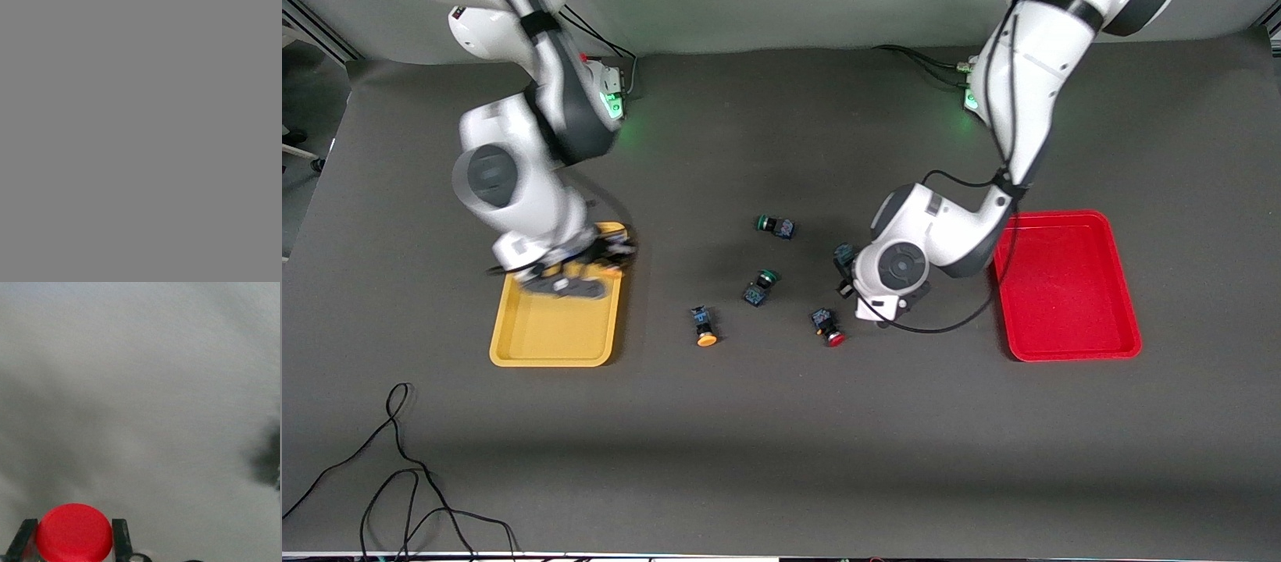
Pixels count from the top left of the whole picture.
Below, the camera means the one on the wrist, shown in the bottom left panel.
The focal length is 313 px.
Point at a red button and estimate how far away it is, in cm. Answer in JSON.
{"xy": [74, 535], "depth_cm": 13.5}
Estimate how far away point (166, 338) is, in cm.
15.4
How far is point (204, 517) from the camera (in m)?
0.20
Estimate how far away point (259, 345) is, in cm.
14.8
